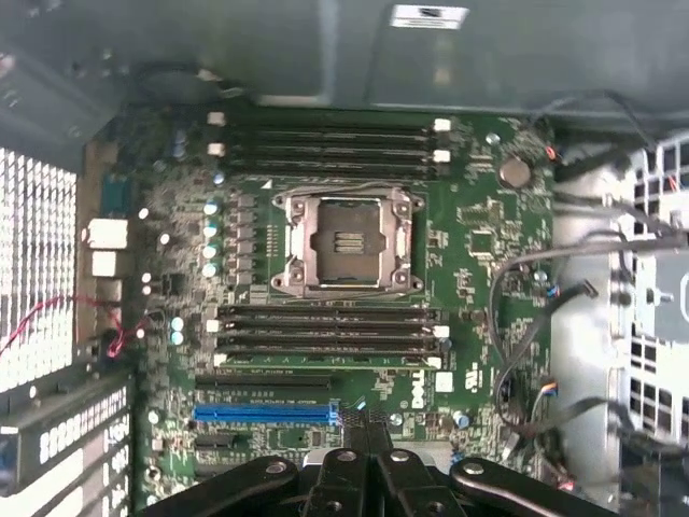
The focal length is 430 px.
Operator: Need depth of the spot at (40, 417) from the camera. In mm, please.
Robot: roughly 194 mm
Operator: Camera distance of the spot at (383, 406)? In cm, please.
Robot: roughly 29.3 cm
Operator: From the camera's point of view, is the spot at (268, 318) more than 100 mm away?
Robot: yep
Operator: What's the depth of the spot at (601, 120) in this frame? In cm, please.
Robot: roughly 29.6 cm
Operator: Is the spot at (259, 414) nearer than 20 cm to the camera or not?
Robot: nope
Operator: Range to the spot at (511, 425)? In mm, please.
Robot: roughly 289 mm
